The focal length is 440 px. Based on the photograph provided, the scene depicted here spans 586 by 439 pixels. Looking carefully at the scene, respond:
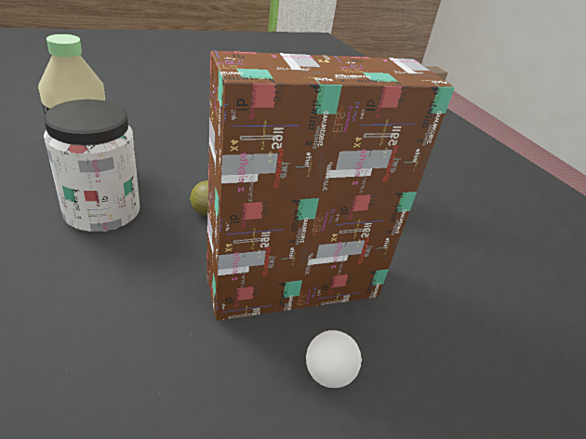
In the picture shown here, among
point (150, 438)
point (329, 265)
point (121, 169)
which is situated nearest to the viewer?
point (150, 438)

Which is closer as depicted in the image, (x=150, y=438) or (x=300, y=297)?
(x=150, y=438)

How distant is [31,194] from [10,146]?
11.8 centimetres

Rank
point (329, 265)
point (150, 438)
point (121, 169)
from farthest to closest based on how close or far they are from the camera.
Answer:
1. point (121, 169)
2. point (329, 265)
3. point (150, 438)

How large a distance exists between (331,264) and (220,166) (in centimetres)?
14.2

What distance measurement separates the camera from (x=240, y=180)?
0.300m

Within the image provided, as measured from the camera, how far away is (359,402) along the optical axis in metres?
0.340

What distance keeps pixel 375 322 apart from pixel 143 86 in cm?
58.9

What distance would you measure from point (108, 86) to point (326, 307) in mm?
568

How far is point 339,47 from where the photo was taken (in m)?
1.110

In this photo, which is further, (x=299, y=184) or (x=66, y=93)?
(x=66, y=93)

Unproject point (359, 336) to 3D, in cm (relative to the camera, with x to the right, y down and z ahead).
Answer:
(6.0, 10.4, 39.1)

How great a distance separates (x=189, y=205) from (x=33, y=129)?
0.270m

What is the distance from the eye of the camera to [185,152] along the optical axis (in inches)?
23.73

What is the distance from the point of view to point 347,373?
12.77 inches

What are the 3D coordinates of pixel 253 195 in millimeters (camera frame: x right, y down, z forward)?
(-28, -17, 311)

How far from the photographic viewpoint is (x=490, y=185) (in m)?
0.644

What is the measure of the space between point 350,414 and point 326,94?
0.234 m

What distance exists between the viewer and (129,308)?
383 millimetres

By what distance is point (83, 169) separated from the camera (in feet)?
1.318

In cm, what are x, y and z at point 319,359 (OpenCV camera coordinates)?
(2.0, 10.4, 32.6)

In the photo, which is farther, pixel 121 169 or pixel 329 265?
pixel 121 169

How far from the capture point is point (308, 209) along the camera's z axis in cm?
33.4
